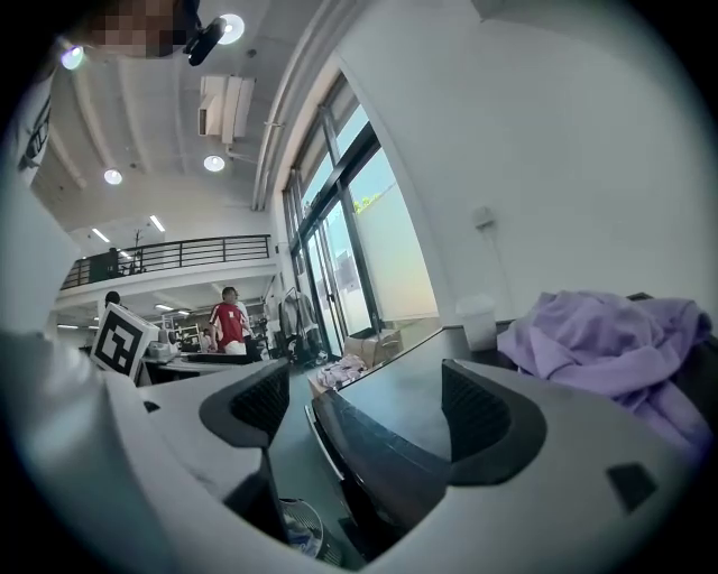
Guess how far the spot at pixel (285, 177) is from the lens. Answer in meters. Roughly 4.016 m.
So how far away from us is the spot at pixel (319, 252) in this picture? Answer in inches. Roughly 112.2 in.
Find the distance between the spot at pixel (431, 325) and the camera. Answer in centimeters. Roughly 132.8 cm.
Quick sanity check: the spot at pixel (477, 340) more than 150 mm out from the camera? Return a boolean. True
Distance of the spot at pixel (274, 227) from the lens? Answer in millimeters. Roughly 4410 mm.
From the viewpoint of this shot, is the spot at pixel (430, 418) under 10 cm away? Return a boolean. False
